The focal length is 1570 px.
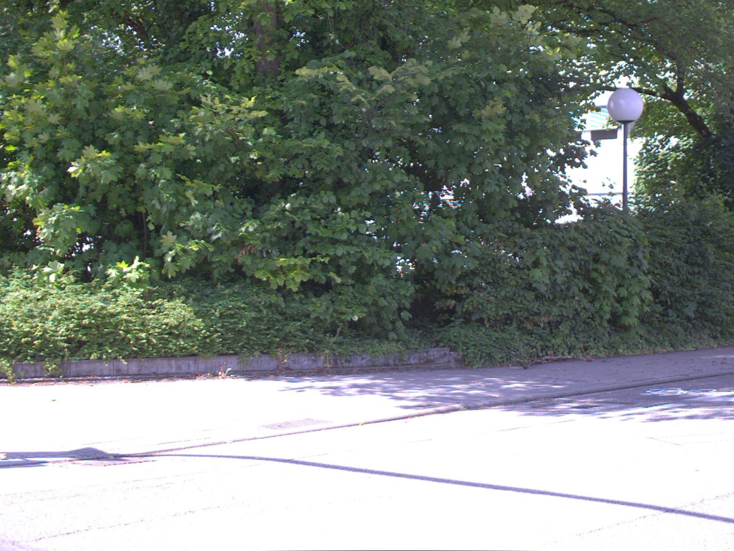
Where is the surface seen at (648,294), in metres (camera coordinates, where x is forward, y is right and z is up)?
(22.21, 3.99, -0.27)

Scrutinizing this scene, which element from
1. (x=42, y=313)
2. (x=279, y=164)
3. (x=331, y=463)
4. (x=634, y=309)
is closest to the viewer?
(x=331, y=463)

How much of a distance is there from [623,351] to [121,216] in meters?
7.43

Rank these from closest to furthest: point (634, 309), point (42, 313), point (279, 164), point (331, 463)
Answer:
1. point (331, 463)
2. point (42, 313)
3. point (279, 164)
4. point (634, 309)

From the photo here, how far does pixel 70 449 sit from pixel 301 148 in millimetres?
6682

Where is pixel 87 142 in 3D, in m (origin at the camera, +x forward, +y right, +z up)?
(18.29, -3.24, 1.54)

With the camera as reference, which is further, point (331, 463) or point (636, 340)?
point (636, 340)

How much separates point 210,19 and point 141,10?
54.9 inches

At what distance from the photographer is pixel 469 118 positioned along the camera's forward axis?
830 inches

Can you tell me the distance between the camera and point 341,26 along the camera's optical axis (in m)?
20.2

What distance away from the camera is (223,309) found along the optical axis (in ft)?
60.2

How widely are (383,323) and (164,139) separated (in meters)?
3.53

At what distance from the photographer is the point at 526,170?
20369 millimetres

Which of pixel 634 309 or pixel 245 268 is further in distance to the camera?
pixel 634 309

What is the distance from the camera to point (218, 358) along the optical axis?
1830cm

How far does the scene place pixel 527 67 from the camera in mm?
20264

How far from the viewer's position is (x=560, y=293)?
21095 mm

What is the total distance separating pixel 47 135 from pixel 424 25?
15.8 feet

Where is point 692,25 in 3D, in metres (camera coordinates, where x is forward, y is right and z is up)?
(27.47, 5.71, 4.36)

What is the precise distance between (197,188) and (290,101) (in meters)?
2.07

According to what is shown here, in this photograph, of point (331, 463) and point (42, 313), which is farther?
point (42, 313)

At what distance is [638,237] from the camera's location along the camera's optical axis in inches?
859

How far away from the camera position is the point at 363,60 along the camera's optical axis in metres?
20.2
